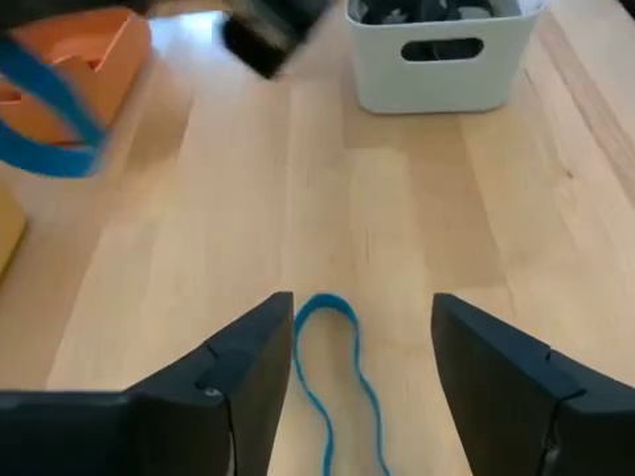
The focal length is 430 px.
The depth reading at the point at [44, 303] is 28.9 cm.
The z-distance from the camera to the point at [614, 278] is 25.3 cm.
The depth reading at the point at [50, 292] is 29.3 cm.
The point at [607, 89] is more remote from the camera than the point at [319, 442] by 13.1 cm.
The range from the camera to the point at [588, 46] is 38.7 cm.
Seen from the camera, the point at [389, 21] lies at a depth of 38.4 cm.
